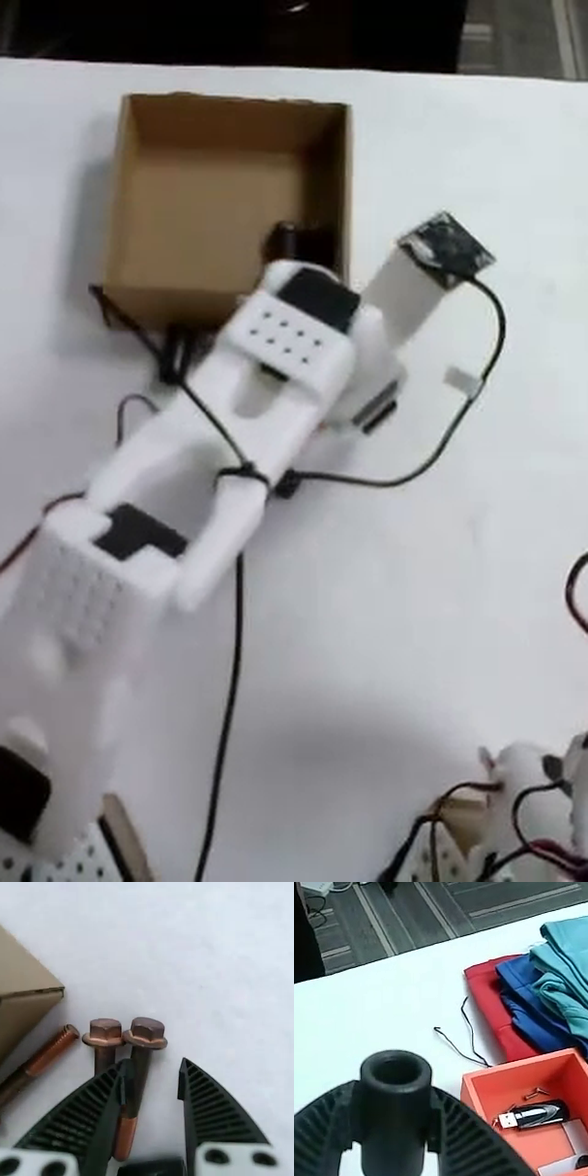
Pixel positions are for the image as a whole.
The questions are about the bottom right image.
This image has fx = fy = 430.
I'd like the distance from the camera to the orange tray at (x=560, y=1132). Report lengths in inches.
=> 14.8 in
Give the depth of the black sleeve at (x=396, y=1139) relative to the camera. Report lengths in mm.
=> 126 mm
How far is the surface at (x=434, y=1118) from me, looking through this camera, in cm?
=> 12.7 cm
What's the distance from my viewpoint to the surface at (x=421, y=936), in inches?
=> 57.7 in
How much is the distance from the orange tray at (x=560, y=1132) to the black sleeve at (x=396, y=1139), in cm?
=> 28.1 cm
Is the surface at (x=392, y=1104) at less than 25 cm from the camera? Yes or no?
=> Yes
